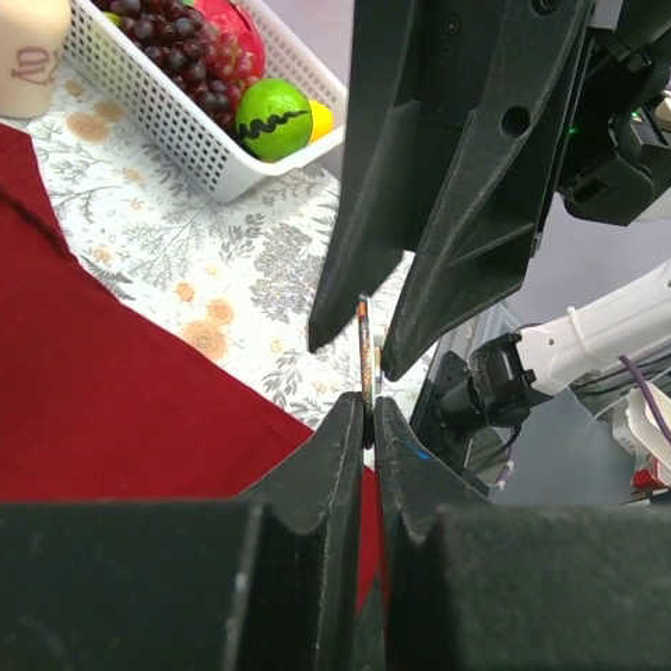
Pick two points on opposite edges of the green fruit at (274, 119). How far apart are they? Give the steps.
Physical size ≈ 8.0 cm
Edge pixels: (235, 119), (312, 119)
Size in pixels = 312 - 235 = 77 px
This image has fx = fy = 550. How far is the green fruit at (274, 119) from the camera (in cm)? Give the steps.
Distance = focal length × physical size / size in pixels = 550 × 8.0 / 77 = 57.1 cm
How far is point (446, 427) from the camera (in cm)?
65.2
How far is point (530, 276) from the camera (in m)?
0.862
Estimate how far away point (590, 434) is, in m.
0.866
